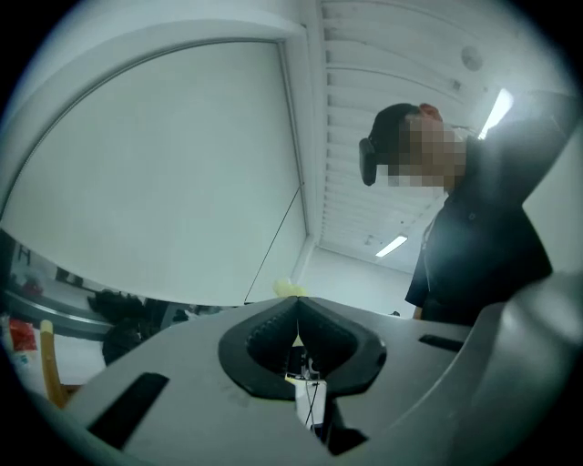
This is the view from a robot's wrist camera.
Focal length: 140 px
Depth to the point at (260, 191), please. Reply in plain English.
Looking through the camera, the point at (260, 191) is about 1.15 m away.
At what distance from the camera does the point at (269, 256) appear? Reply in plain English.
The range from the camera to the point at (269, 256) is 1.67 m.
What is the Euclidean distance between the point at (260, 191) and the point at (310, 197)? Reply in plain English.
Measured point to point, the point at (260, 191) and the point at (310, 197) are 1.31 m apart.
